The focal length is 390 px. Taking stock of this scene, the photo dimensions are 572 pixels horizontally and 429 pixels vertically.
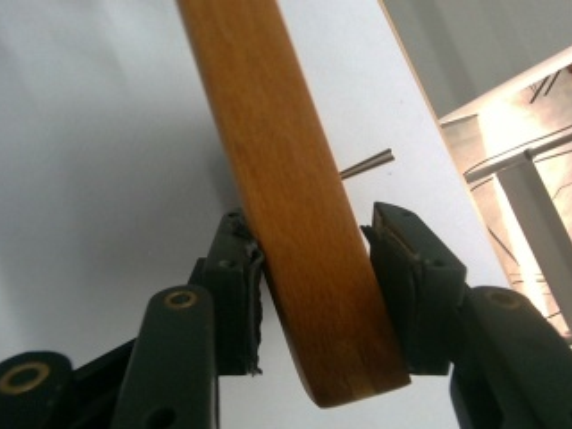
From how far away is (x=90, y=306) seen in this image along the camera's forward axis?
0.513 ft

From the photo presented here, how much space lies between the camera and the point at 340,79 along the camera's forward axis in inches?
13.05

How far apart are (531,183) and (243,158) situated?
6.070 ft

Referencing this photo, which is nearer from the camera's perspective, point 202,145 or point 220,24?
point 220,24

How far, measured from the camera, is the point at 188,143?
21.3 centimetres

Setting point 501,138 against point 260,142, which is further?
point 501,138

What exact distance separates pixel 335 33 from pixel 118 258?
0.284 metres

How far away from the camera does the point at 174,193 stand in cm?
19.7

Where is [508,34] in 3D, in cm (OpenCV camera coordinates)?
(86.9, -70.3, 151.1)

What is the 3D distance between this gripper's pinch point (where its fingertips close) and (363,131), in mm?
236

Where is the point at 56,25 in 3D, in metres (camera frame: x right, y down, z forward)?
(-0.110, -0.090, 0.184)

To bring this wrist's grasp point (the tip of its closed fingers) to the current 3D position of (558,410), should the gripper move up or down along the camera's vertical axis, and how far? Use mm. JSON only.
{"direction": "down", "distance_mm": 18}

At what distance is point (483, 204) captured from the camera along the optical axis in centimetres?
224.4

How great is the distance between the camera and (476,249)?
39.6cm

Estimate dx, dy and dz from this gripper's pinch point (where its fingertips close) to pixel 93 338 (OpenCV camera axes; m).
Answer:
(-0.085, 0.043, 0.041)

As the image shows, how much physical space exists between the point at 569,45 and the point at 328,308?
70.05 inches

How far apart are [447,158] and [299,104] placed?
375mm

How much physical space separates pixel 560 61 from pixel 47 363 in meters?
1.954

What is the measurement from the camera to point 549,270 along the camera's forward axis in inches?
65.36

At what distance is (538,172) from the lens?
1638mm

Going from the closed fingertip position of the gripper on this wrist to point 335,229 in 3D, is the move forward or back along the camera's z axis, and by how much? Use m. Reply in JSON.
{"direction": "back", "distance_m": 0.023}

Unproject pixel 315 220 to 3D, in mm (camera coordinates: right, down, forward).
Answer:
(7, 1, 90)

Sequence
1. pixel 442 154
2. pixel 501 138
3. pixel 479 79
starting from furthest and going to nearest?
pixel 501 138 → pixel 479 79 → pixel 442 154

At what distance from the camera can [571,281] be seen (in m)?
1.620

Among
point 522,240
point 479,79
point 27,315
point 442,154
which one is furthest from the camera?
point 522,240

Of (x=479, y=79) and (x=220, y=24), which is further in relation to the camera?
(x=479, y=79)
